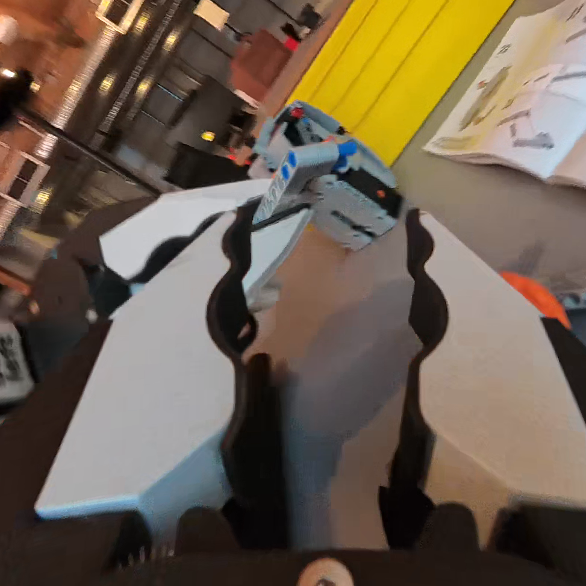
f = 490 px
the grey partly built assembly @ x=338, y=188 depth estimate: 0.357 m
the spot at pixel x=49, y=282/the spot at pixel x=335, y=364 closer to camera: The spot at pixel x=49, y=282
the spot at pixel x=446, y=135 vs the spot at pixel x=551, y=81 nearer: The spot at pixel x=551, y=81
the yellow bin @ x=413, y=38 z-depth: 0.393 m
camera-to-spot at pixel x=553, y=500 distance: 0.062 m
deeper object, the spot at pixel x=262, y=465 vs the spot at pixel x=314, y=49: The spot at pixel x=314, y=49
